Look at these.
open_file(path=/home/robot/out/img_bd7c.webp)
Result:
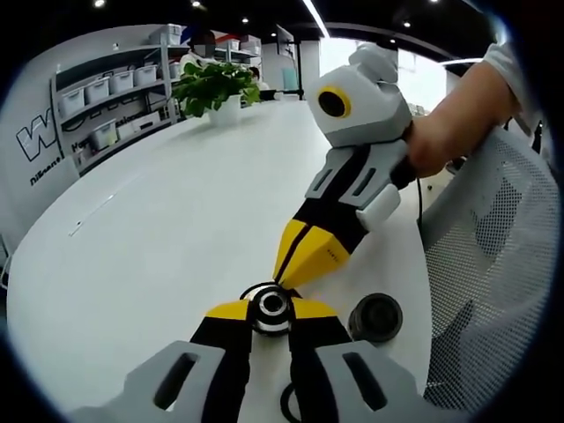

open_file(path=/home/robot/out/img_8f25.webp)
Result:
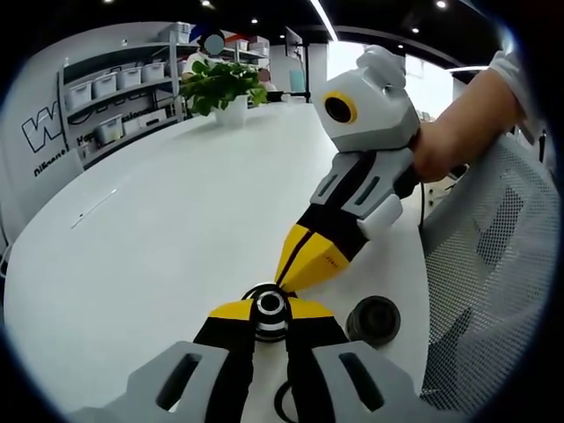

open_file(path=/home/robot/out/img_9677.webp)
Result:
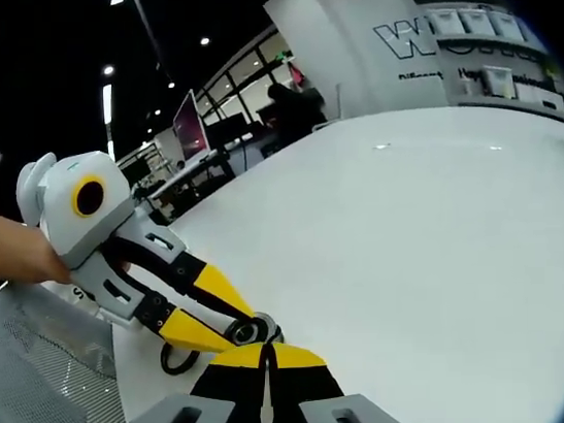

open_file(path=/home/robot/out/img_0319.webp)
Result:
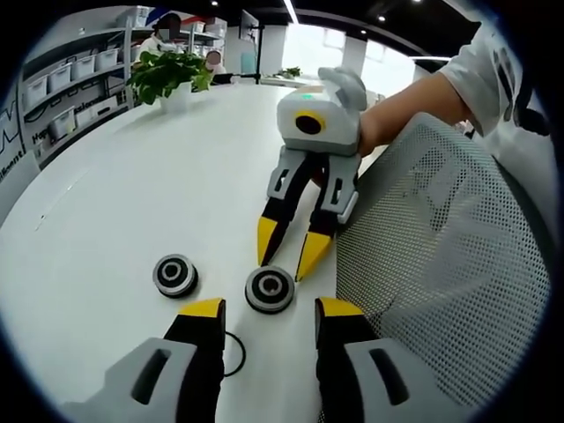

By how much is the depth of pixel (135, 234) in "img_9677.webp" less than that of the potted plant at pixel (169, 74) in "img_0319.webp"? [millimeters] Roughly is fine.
314

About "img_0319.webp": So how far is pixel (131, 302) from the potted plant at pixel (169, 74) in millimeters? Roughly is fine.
739

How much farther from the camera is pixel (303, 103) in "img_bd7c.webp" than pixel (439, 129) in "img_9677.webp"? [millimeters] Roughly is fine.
861

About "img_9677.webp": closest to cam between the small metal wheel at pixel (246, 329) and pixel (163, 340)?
small metal wheel at pixel (246, 329)

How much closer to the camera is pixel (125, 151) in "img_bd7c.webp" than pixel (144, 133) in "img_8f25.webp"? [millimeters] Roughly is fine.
1264

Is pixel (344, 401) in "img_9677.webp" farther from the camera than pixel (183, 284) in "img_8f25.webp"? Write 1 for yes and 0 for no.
0

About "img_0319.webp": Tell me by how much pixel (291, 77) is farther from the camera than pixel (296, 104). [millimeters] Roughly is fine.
2918

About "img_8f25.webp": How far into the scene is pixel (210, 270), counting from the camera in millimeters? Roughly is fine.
165

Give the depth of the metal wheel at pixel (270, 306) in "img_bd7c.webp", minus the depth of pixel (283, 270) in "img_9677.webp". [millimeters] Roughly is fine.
-79

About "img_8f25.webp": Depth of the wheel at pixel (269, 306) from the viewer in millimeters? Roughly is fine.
124

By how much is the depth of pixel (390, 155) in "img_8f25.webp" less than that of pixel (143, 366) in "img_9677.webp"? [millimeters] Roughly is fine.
28

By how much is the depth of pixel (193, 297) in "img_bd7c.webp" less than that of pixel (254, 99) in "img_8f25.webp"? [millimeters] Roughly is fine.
469

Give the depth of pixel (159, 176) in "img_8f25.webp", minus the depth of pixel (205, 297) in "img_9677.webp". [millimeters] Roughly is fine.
207

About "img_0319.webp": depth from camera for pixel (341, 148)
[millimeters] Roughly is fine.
161

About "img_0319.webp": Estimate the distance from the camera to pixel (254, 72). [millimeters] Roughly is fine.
1555

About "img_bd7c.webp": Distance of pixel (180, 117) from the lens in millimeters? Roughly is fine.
2062

